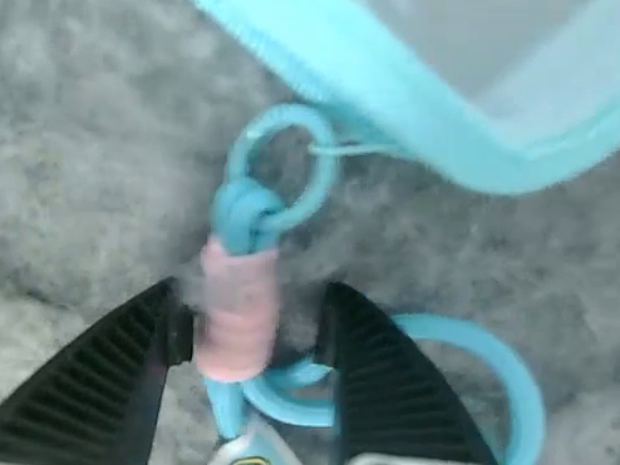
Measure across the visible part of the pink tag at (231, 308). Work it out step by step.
Real span ≈ 1.6 cm
Edges: (200, 307), (279, 312)
Apparent span = √((279 − 200)² + (312 − 307)²) = 79 px
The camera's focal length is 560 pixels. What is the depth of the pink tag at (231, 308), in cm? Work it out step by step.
Depth = focal length × real span / apparent span = 560 × 1.6 / 79 = 11.3 cm
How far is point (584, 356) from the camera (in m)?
0.123
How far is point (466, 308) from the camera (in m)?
0.120
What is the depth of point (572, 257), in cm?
11.5
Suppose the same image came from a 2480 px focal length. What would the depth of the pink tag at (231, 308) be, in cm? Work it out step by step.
Depth = focal length × real span / apparent span = 2480 × 1.6 / 79 = 50.2 cm
